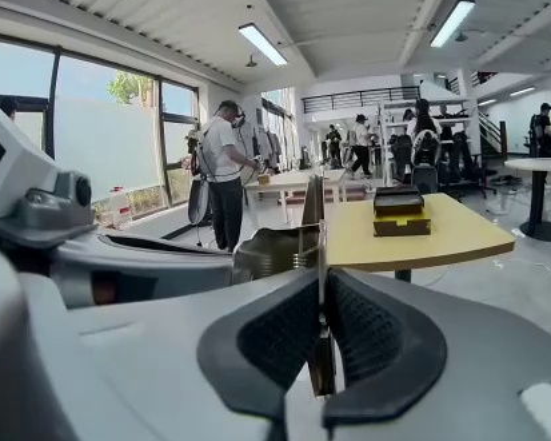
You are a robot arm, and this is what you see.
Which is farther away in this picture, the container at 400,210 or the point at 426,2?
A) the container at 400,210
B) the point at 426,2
B) the point at 426,2
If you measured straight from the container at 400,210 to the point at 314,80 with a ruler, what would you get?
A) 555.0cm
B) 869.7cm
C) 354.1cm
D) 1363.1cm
D) 1363.1cm
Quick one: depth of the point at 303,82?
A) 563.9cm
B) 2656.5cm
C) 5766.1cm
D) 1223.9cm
D) 1223.9cm
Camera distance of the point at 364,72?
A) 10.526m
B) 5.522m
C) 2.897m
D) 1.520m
A) 10.526m
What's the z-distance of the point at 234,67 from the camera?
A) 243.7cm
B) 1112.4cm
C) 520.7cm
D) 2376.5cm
B) 1112.4cm
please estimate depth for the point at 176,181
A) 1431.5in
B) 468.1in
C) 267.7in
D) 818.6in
B) 468.1in
